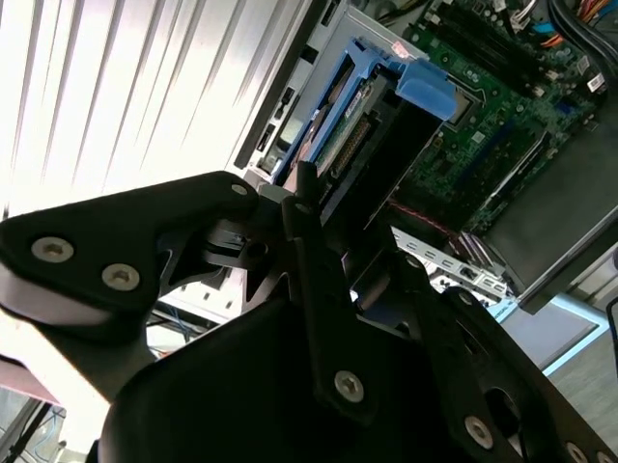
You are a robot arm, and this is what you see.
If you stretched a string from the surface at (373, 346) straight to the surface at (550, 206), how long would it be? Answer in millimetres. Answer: 457
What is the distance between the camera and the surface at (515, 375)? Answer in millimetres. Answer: 97
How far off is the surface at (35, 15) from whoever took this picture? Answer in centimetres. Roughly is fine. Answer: 43
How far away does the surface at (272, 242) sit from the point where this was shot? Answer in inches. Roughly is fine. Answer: 4
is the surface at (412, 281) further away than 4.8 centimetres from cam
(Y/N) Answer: Y.
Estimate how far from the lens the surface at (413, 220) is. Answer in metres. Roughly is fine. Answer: 0.38
